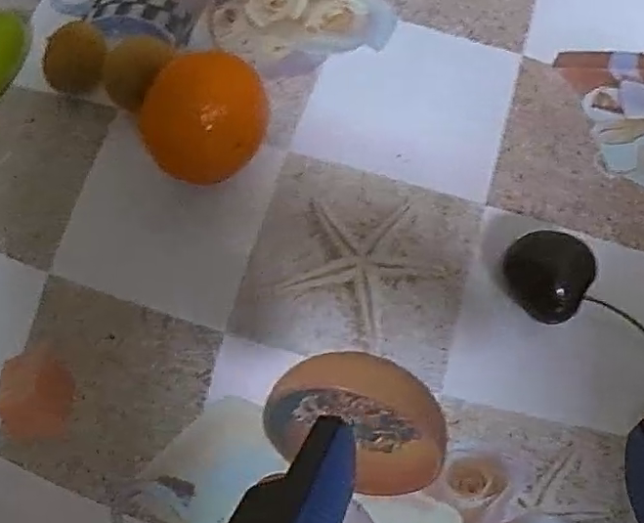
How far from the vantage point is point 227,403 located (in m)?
0.172

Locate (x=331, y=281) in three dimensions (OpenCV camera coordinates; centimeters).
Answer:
(0.3, 0.6, 18.1)

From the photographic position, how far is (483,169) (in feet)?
0.616

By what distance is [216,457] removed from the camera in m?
0.167

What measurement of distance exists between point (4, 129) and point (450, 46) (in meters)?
0.170

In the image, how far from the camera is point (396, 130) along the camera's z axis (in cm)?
19.3

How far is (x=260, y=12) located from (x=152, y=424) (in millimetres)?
146

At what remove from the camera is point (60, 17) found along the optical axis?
217 mm

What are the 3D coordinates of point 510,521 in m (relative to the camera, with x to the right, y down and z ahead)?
(0.051, 0.076, 0.156)

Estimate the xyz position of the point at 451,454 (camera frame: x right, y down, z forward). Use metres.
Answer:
(0.036, 0.055, 0.163)

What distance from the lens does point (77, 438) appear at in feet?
0.560

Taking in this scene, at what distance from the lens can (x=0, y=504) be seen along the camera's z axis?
0.165 m

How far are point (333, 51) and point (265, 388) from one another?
4.54 inches

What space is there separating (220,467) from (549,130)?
0.151m

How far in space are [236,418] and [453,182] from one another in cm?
9.9

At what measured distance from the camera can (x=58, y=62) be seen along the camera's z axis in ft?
0.626

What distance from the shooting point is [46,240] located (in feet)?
0.625

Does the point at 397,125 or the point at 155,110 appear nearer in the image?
the point at 155,110

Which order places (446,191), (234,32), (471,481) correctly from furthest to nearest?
(234,32), (446,191), (471,481)

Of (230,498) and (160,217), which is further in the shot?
(160,217)

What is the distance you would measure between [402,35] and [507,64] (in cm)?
3.9

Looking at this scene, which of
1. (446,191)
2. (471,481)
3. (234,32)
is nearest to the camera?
(471,481)

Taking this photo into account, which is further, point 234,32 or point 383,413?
point 234,32
